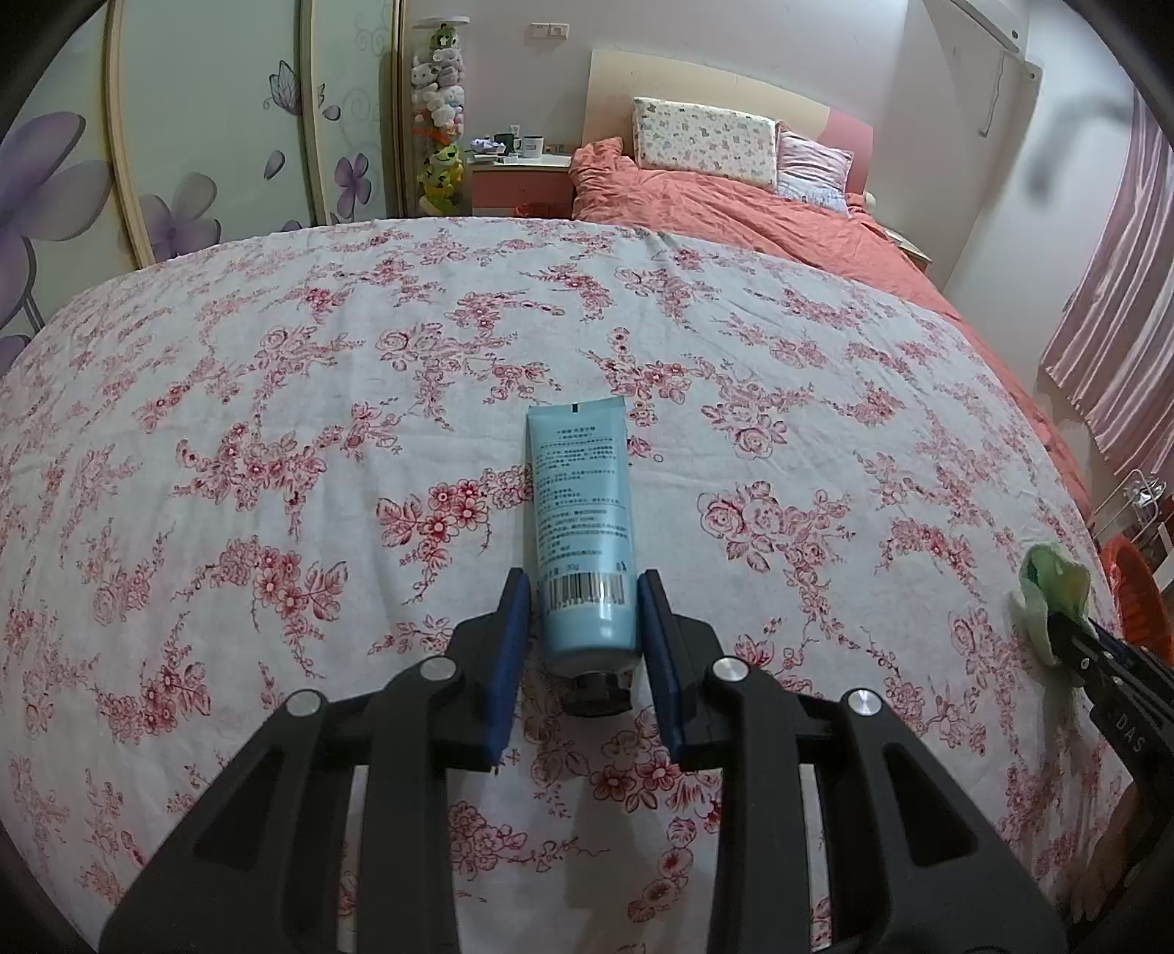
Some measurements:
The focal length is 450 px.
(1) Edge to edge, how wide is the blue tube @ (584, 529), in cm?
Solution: 2.7 centimetres, roughly.
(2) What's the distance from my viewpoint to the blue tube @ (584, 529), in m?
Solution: The depth is 0.123 metres.
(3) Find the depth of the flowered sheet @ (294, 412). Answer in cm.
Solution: That's 16.6 centimetres.
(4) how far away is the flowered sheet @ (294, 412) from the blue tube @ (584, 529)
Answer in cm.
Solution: It's about 14.0 centimetres.
